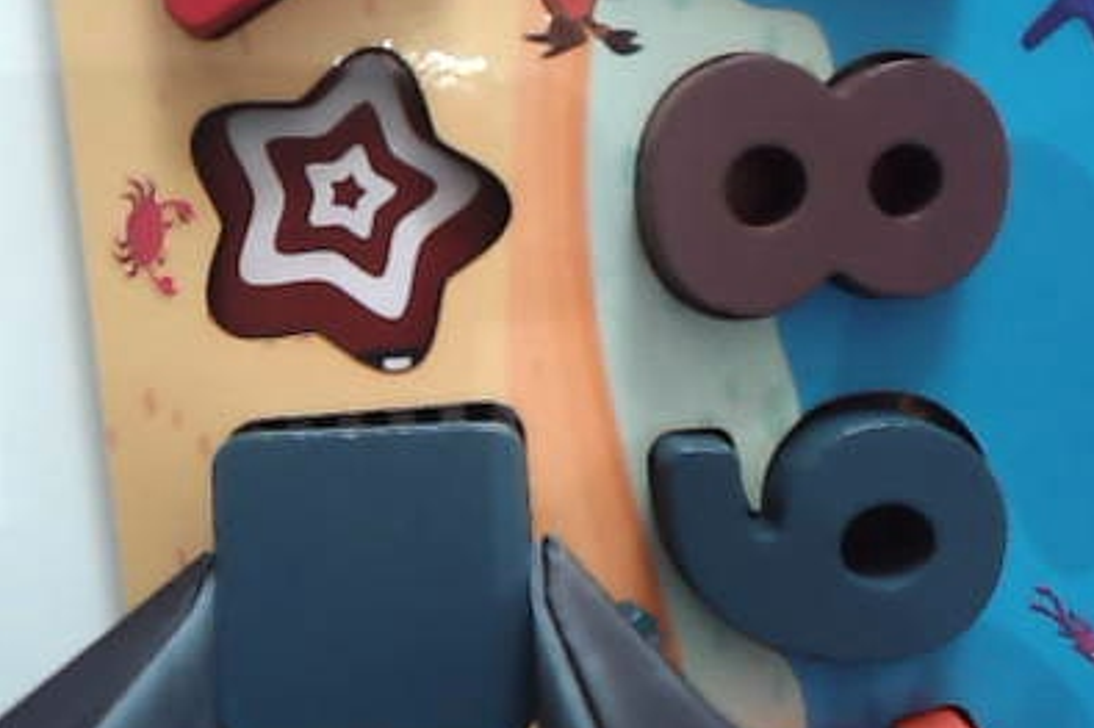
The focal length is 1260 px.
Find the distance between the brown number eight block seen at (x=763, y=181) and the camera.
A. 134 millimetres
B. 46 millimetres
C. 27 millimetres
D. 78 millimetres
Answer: A. 134 millimetres
